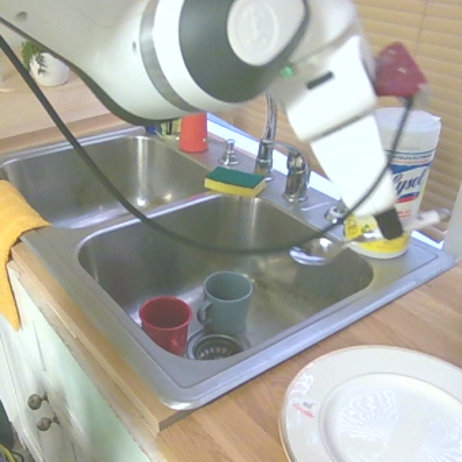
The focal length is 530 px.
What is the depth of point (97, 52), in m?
0.414
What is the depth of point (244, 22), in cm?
33.9
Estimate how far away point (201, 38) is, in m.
0.340
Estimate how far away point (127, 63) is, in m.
0.400
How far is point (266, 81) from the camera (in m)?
0.372
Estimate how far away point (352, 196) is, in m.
0.433
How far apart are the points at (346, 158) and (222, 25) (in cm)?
14.5
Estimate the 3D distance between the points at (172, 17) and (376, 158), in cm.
18.5
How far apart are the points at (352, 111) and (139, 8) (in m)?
0.175
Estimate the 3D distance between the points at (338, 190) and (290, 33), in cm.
12.8
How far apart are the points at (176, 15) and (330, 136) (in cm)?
14.8
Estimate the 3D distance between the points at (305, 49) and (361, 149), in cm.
9.0
